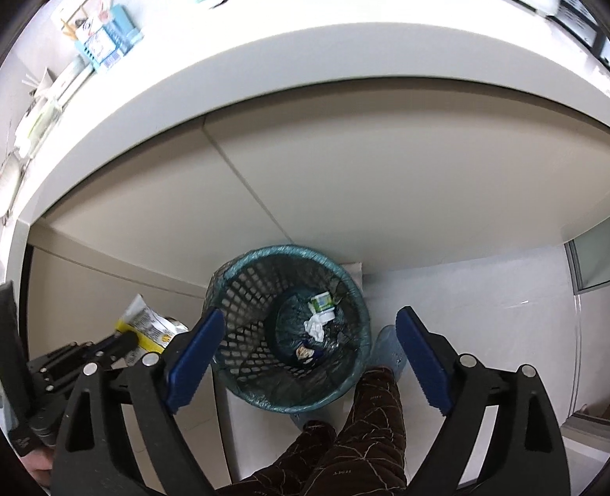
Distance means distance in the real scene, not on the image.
distance from the point at (158, 201) to the point at (245, 327) is roughly 32.1 centimetres
As the crow flies, the point at (481, 104) to the point at (480, 321) is 85.7 centimetres.
From the camera's viewpoint, the farther of the point at (444, 383) and the point at (351, 131) is the point at (351, 131).
The depth at the point at (245, 327) is 47.9 centimetres.
